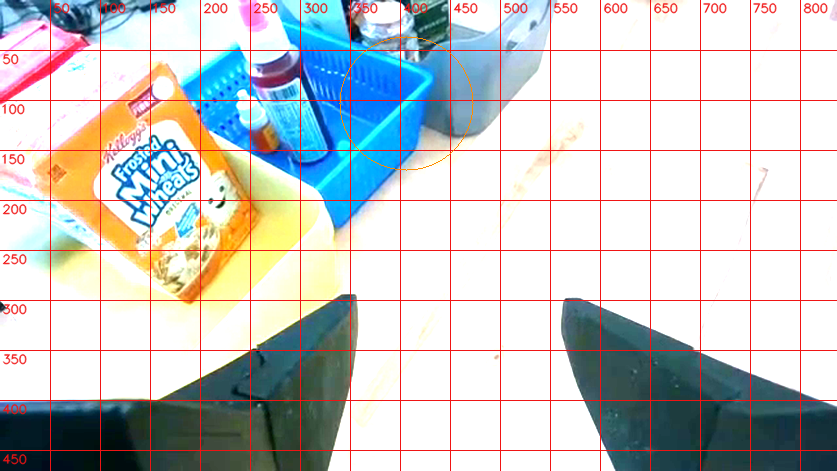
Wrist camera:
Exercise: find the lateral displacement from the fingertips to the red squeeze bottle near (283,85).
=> Left by 9.5 cm
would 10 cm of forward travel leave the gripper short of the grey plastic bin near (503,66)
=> Yes
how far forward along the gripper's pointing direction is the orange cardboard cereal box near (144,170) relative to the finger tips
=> ~9.9 cm
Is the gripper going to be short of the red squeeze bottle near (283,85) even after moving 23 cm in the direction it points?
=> No
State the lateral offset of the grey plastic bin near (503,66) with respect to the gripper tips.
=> Right by 4.4 cm
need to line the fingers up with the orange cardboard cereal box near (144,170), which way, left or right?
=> Left
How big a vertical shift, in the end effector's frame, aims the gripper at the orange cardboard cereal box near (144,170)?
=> Up by 1.8 cm
